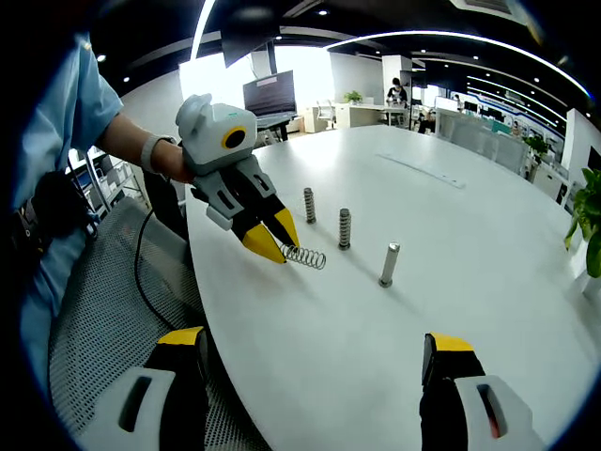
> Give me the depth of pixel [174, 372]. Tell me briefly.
Roughly 7.6cm from the viewpoint.
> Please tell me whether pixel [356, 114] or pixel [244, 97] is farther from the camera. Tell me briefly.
Farther: pixel [356, 114]
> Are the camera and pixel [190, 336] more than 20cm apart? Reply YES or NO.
NO
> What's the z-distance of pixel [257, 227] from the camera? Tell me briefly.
19.5cm from the camera.
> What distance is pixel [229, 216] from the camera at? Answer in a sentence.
I'd estimate 18.5cm.
